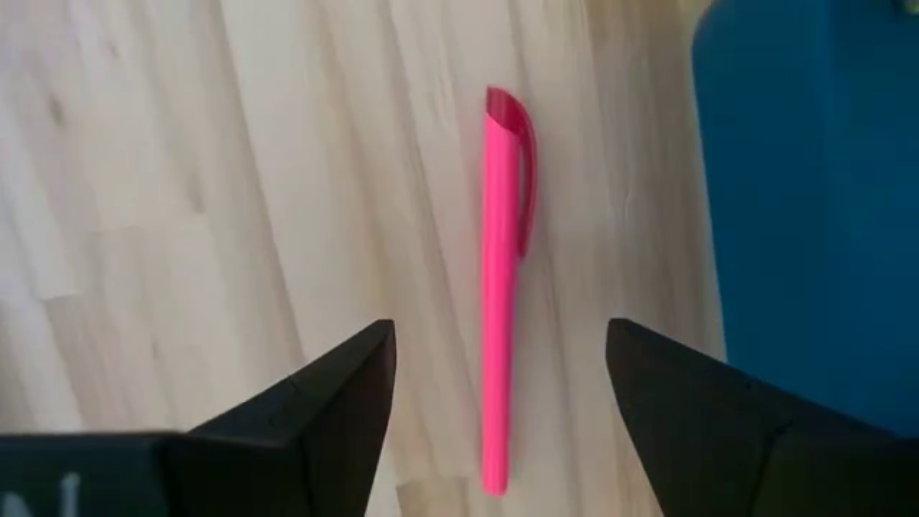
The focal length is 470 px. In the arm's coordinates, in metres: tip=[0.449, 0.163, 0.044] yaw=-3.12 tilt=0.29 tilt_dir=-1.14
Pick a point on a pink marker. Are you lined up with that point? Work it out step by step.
Pink marker: at (503, 289)
Where the gripper would land: (510, 309)
Gap right in the image: about -0.003 m
Gap up in the image: about 0.007 m
Image right, in the arm's axes = (cos(yaw), sin(yaw)) = (cos(-3.12), sin(-3.12)) = (-1.000, -0.022)
Image up, in the arm's axes = (-sin(yaw), cos(yaw)) = (0.022, -1.000)
Move = gap right * image right + gap up * image up = -0.003 * (-1.000, -0.022) + 0.007 * (0.022, -1.000) = (0.003, -0.007) m
Goal = tip + move = (0.449, 0.163) + (0.003, -0.007) = (0.452, 0.156) m
Distance to move = sqrt(0.003^2 + (-0.007)^2) = 0.008 m
Lined up (within 0.02 m)? 0.008 < 0.02, so yes
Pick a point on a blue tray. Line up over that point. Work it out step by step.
Blue tray: at (819, 188)
Where the gripper would land: (510, 309)
Gap right in the image: about 0.098 m
Gap up in the image: about 0.039 m
Image right, in the arm's axes = (cos(yaw), sin(yaw)) = (cos(-3.12), sin(-3.12)) = (-1.000, -0.022)
Image up, in the arm's axes = (-sin(yaw), cos(yaw)) = (0.022, -1.000)
Move = gap right * image right + gap up * image up = 0.098 * (-1.000, -0.022) + 0.039 * (0.022, -1.000) = (-0.097, -0.041) m
Goal = tip + move = (0.449, 0.163) + (-0.097, -0.041) = (0.352, 0.122) m
Distance to move = sqrt((-0.097)^2 + (-0.041)^2) = 0.105 m
Lined up before the move (within 0.02 m)? 0.105 >= 0.02, so no
